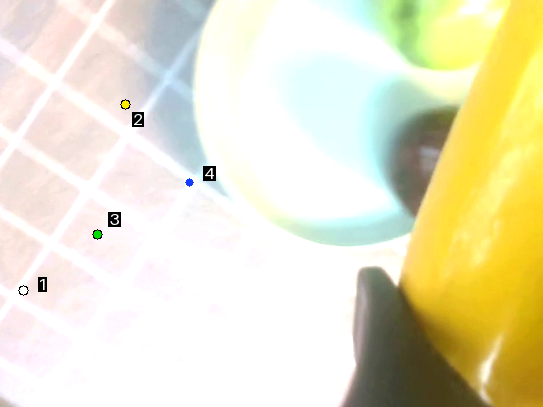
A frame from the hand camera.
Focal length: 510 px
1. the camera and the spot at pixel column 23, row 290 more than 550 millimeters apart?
no
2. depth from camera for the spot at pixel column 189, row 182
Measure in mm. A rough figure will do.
308 millimeters
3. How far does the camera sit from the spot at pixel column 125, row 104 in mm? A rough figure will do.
298 millimeters
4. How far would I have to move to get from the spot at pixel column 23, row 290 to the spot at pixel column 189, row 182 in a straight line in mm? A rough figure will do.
114 millimeters
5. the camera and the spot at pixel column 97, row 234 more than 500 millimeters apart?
no
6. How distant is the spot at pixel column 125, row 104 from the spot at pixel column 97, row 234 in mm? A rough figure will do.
78 millimeters
